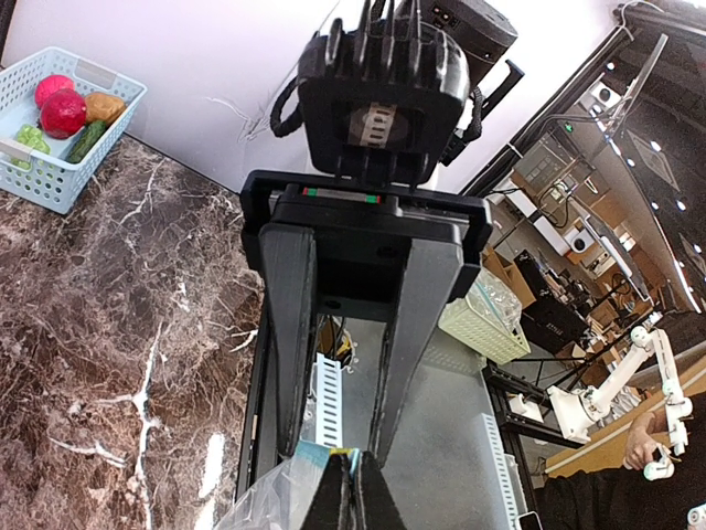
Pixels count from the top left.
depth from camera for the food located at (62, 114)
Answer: Approximately 39.8 cm.
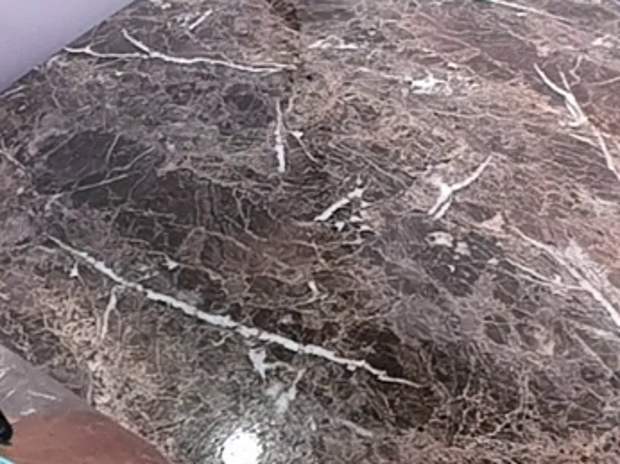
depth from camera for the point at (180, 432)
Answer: Approximately 30.3 cm.
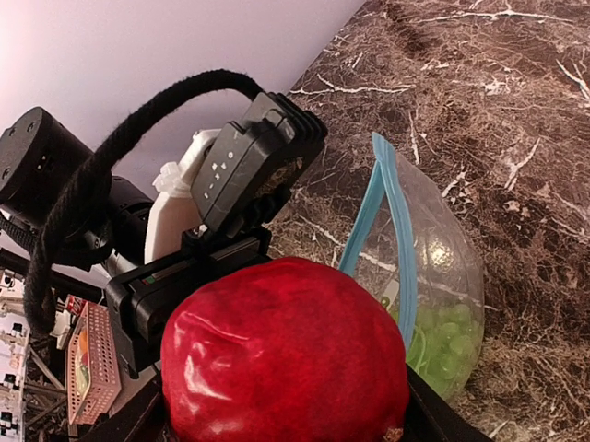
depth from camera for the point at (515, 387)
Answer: Approximately 18.2 cm.
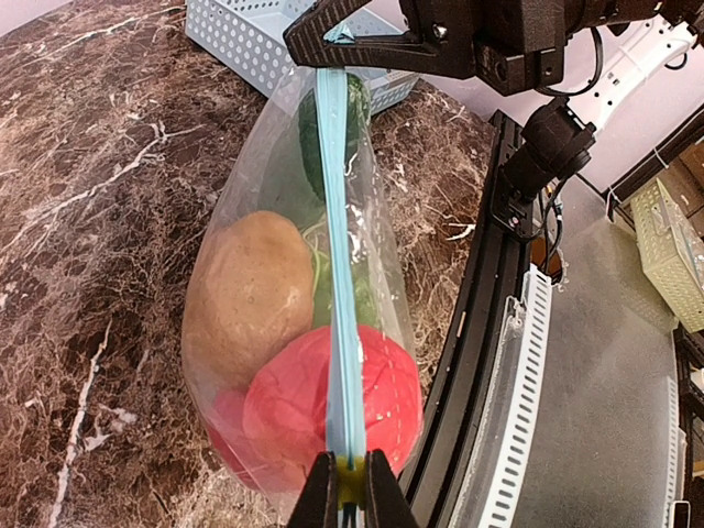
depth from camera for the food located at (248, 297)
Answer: Approximately 14.3 cm.
